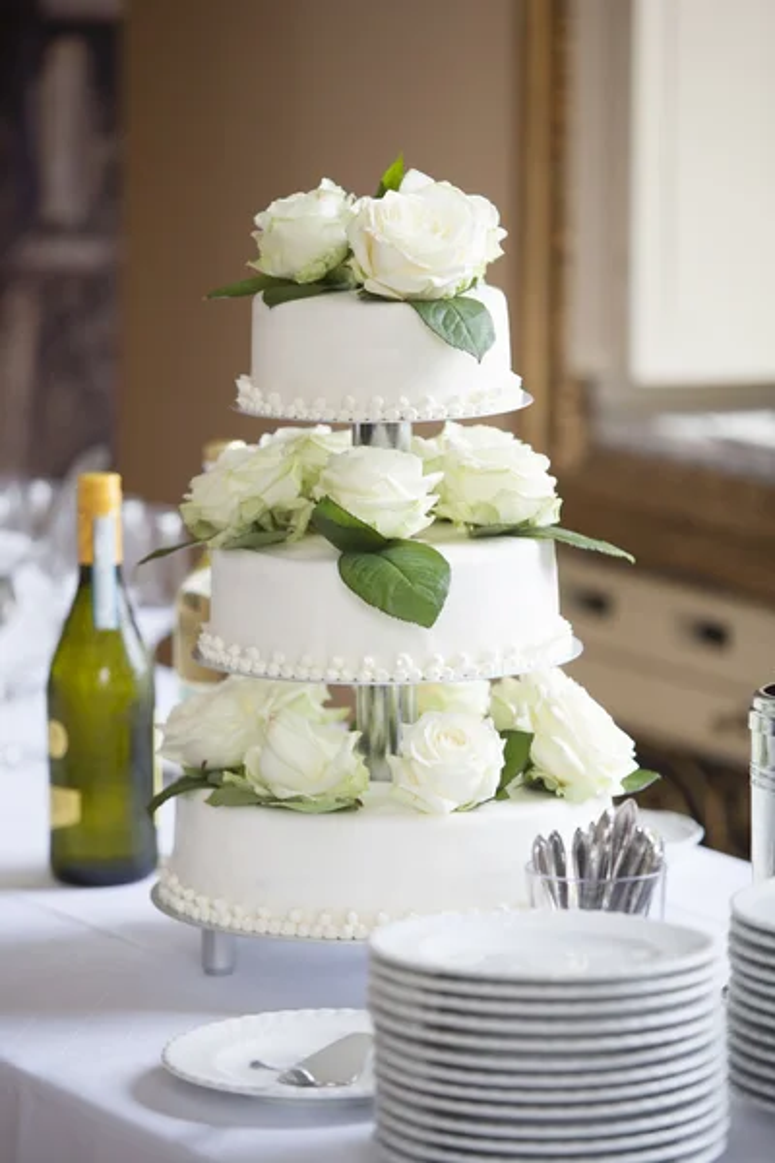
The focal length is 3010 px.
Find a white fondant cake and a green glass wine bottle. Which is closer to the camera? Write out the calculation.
White fondant cake: at (355, 863), depth ~ 203.1 cm
Green glass wine bottle: at (99, 714), depth ~ 234.1 cm
Depths: 203.1 < 234.1
Closer to the camera: white fondant cake
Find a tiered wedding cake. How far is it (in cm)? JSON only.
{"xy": [380, 594], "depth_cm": 200.5}
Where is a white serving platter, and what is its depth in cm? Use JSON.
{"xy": [272, 1047], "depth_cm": 189.2}
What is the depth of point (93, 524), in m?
2.260
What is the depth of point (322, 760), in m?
2.024
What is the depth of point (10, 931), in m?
2.218
